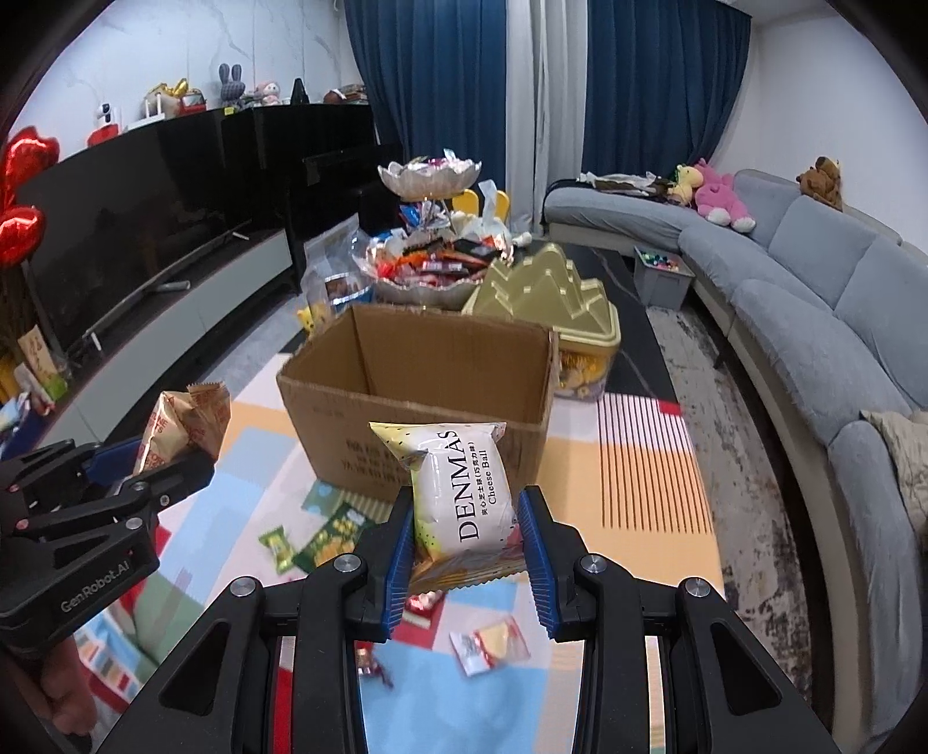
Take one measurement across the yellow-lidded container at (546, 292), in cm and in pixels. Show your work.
Actual size ~ 20.0 cm
Edge pixels: (492, 263), (610, 366)
Apparent size = sqrt((610 - 492)**2 + (366 - 263)**2) = 157 px
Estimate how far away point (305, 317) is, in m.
0.542
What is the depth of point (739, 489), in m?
0.770
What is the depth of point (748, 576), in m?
0.588
